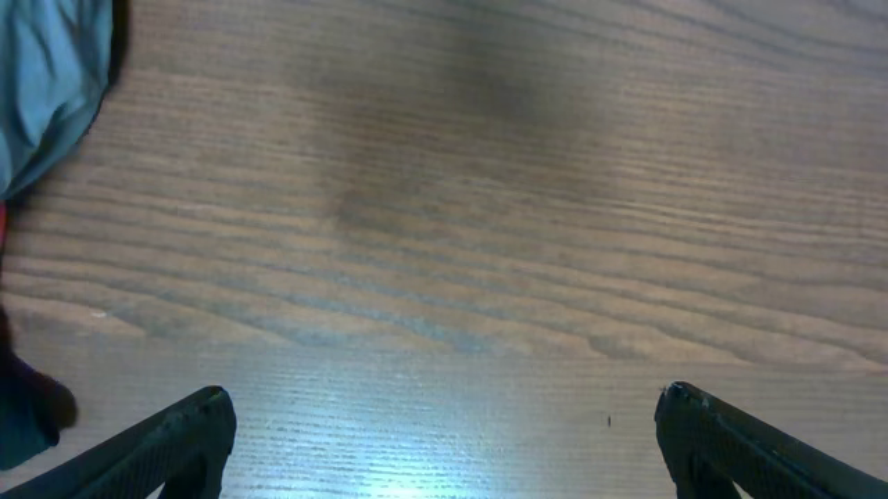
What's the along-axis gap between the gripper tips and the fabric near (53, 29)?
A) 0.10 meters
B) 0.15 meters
B
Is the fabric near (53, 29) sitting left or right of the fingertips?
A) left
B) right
A
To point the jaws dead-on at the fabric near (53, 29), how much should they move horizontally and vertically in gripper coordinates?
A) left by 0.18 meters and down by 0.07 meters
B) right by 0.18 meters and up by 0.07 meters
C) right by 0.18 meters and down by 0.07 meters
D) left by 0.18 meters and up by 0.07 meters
D
